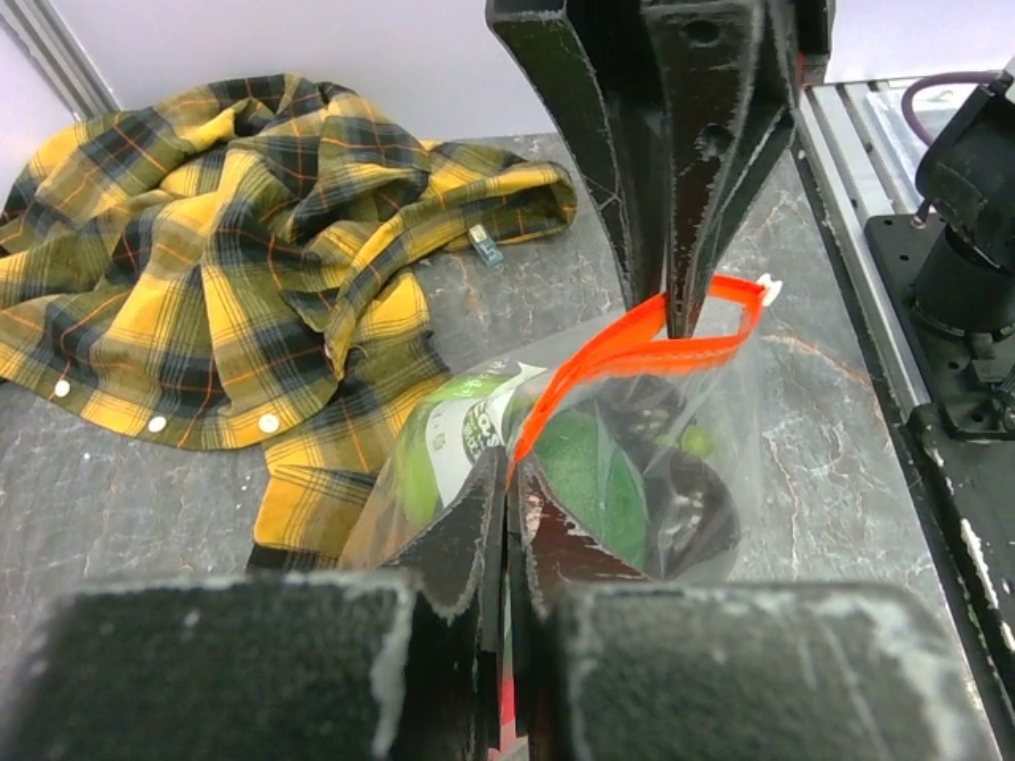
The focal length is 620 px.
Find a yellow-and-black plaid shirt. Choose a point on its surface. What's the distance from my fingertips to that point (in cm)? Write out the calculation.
Where the fingertips would meet: pixel (507, 459), depth ~ 14.9 cm
Yellow-and-black plaid shirt: pixel (210, 292), depth ~ 41.2 cm
Forward = object depth - fingertip depth = 41.2 - 14.9 = 26.3 cm
Right of the fingertips ~ -20.3 cm
Down from the fingertips ~ -7.7 cm
Total distance = sqrt(forward**2 + right**2 + down**2) = sqrt(26.3**2 + (-20.3)**2 + (-7.7)**2) = 34.1 cm
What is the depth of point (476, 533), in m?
0.095
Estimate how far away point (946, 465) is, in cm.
35.8
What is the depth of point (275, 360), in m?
0.425
